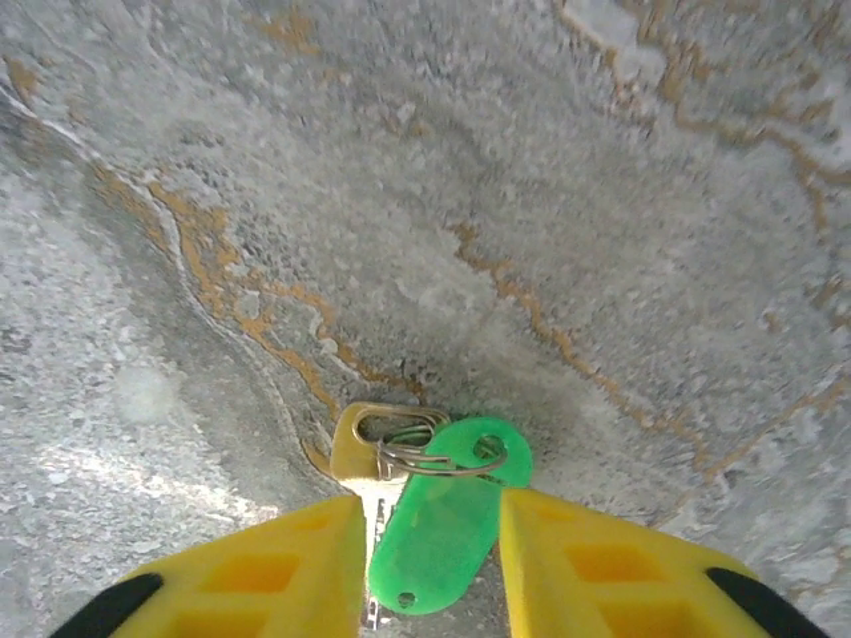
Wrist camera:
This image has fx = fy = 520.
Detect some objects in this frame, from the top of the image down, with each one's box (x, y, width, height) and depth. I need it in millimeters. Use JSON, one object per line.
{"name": "brass key", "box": [330, 401, 119, 229], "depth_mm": 106}
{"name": "green plastic key tag", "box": [368, 417, 165, 198], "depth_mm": 99}
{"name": "metal key ring", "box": [376, 431, 132, 46], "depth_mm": 102}

